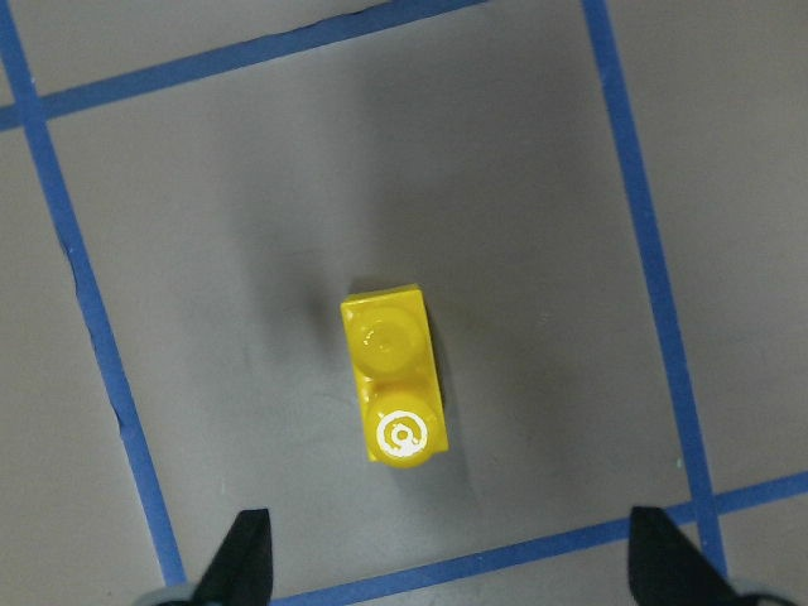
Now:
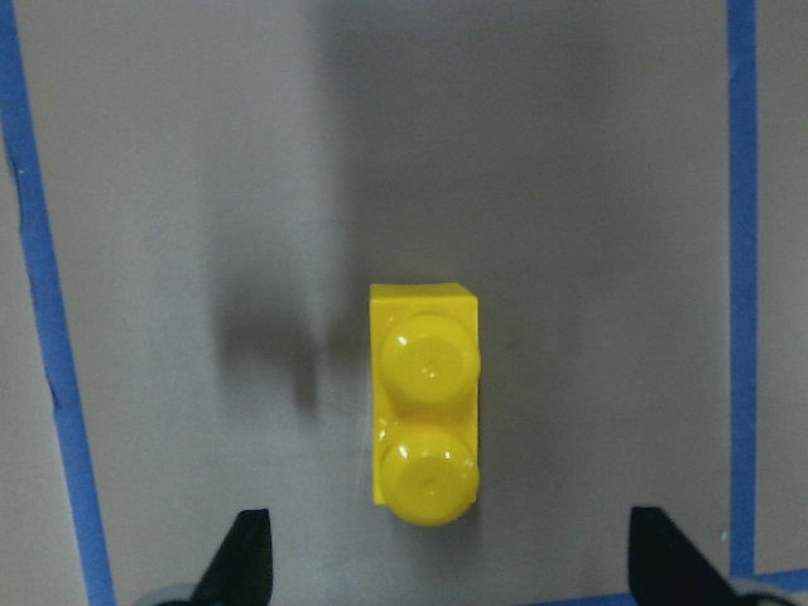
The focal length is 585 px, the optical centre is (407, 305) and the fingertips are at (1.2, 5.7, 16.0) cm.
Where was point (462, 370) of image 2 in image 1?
[409, 343]
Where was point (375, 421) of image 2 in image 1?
[360, 398]
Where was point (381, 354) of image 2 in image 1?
[351, 342]
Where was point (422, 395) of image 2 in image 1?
[383, 367]
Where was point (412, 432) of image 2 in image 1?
[385, 400]
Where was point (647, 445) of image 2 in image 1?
[595, 392]
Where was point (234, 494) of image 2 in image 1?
[266, 478]
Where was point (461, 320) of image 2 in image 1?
[407, 306]
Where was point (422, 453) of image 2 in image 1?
[392, 413]
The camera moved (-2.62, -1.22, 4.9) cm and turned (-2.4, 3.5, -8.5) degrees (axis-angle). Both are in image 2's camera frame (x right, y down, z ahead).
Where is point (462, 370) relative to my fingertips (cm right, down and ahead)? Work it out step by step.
Match in image 1: (409, 343)
Lens distortion: small
With the camera's turn undone = (409, 343) rotated by (2.4, -3.5, 8.5) degrees = (370, 316)
Parallax in x = 370 - 462 = -92 px
Pixels from centre = 370 - 407 = -37 px
Depth = (focal length * move right - pixels from centre * move ahead) / parallax = (585 * (-2.62) - (-37) * 4.9) / (-92) = (-1532.7 - (-181.3)) / (-92) = -1351.4 / (-92) = 14.7 cm
Right of the camera = (x - centre x) * depth / focal length = (462 - 407) * 14.7 / 585 = 1.4 cm
Down from the camera = (y - centre y) * depth / focal length = (370 - 305) * 14.7 / 585 = 1.6 cm
From the fingertips = (right, down, depth) - fingertips = (1.4, 1.6, 14.7) - (1.2, 5.7, 16.0) = (0.2, -4.1, -1.3) cm
Between the fingers? no
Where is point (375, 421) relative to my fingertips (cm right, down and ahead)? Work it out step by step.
Match in image 1: (360, 398)
Lens distortion: small
With the camera's turn undone = (360, 398) rotated by (2.4, -3.5, 8.5) degrees = (313, 363)
Parallax in x = 313 - 375 = -62 px
Pixels from centre = 313 - 407 = -94 px
Depth = (focal length * move right - pixels from centre * move ahead) / parallax = (585 * (-2.62) - (-94) * 4.9) / (-62) = (-1532.7 - (-460.6)) / (-62) = -1072.1 / (-62) = 17.3 cm
Right of the camera = (x - centre x) * depth / focal length = (375 - 407) * 17.3 / 585 = -0.9 cm
Down from the camera = (y - centre y) * depth / focal length = (421 - 305) * 17.3 / 585 = 3.4 cm
From the fingertips = (right, down, depth) - fingertips = (-0.9, 3.4, 17.3) - (1.2, 5.7, 16.0) = (-2.1, -2.3, 1.3) cm
Between the fingers? no
